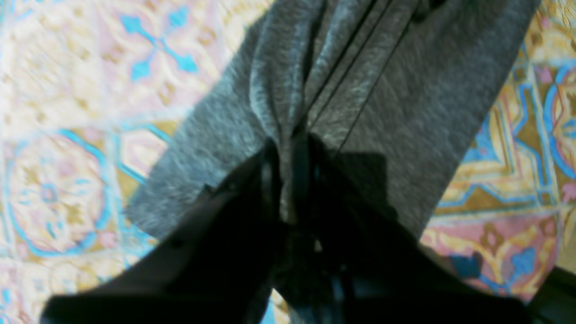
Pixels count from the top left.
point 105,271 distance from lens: 0.164 m
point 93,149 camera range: 0.162 m
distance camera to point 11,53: 0.167 m
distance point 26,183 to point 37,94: 0.063 m
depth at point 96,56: 0.160 m
